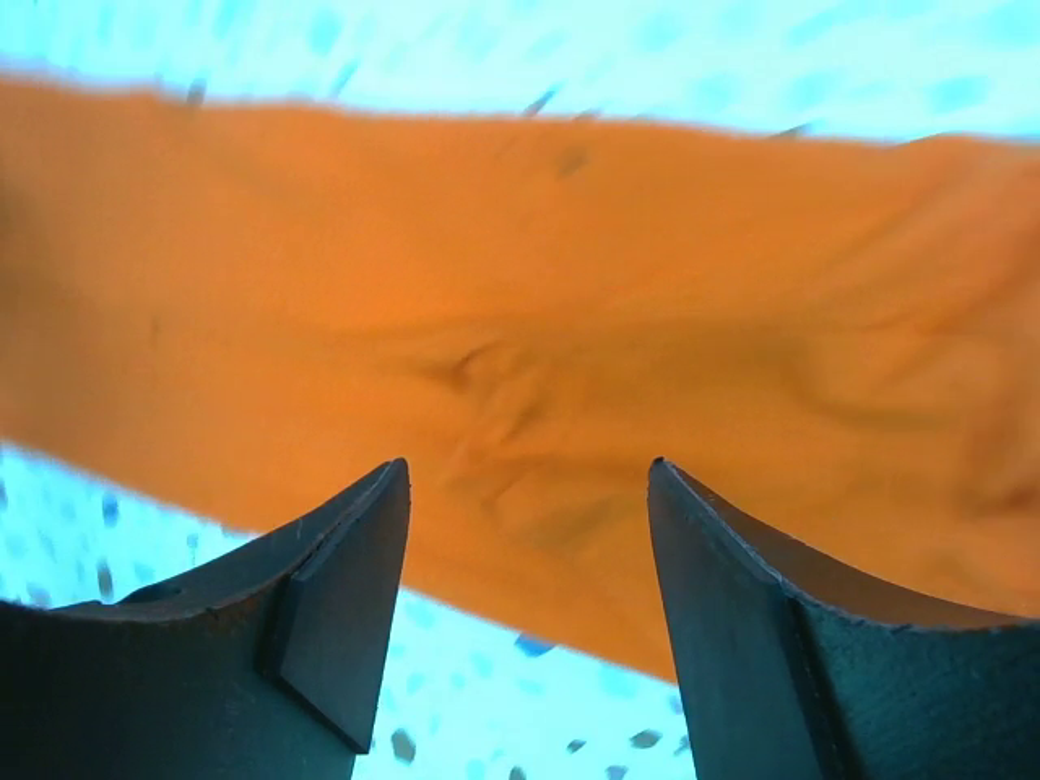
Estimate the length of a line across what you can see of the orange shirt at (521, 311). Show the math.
Physical size ≈ 21.1 cm
Endpoints: (502, 622), (534, 120)
Size in the image = √((534 - 502)² + (622 - 120)²) = 503 px
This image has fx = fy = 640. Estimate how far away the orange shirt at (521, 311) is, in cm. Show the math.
Depth = focal length × physical size / size in the image = 640 × 21.1 / 503 = 26.8 cm
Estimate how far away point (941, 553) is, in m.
0.207
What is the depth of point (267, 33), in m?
0.281
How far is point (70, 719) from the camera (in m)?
0.046
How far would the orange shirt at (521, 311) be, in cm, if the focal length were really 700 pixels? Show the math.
Depth = focal length × physical size / size in the image = 700 × 21.1 / 503 = 29.4 cm
